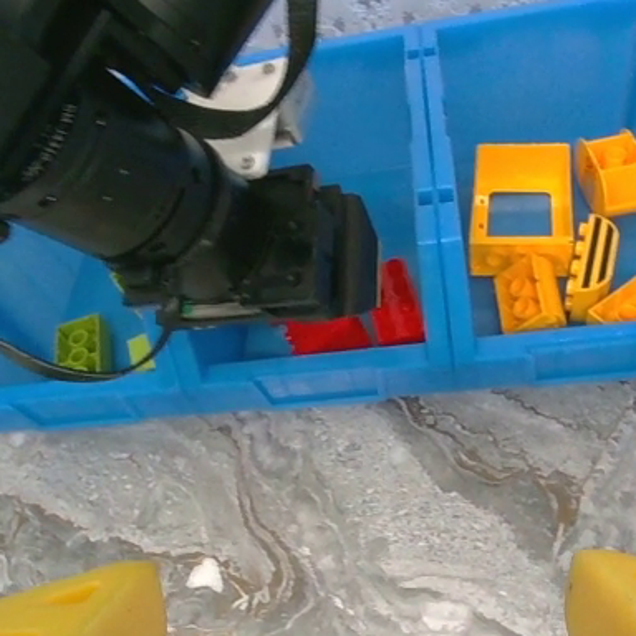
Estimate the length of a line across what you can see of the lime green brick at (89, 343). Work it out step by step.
True size ≈ 3.9 cm
Edge pixels: (55, 343), (110, 343)
Apparent size = 110 - 55 = 55 px
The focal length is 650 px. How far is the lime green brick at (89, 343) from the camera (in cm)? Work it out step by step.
Distance = focal length * true size / apparent size = 650 * 3.9 / 55 = 46.1 cm
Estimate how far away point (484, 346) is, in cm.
34.3
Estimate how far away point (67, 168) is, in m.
0.182
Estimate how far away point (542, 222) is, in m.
0.452
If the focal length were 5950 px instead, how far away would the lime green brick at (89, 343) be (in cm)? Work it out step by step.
Distance = focal length * true size / apparent size = 5950 * 3.9 / 55 = 421.9 cm
